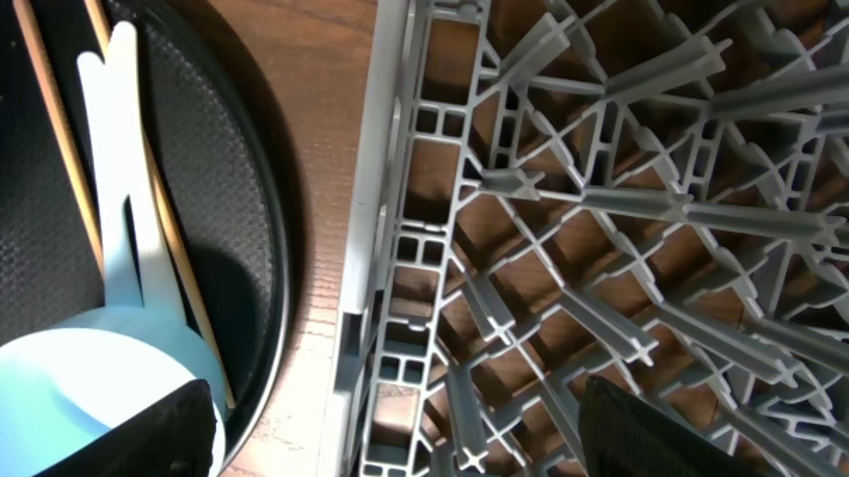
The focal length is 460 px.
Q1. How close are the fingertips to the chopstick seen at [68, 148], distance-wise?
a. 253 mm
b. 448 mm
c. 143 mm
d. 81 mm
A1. a.

